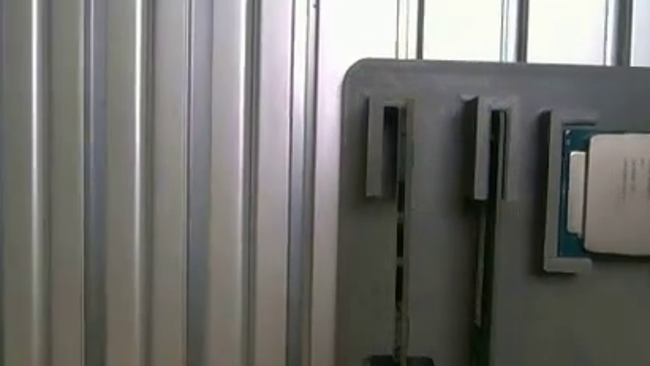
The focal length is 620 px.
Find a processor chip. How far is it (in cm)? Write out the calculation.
Pixel: (639, 176)
Opposite edges: (638, 133), (638, 255)
Size in the image = 255 - 133 = 122 px
Actual size ≈ 4.2 cm
Distance from the camera = focal length · actual size / size in the image = 620 · 4.2 / 122 = 21.3 cm
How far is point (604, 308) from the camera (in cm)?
23.1
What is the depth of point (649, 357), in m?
0.232
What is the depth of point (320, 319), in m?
0.237
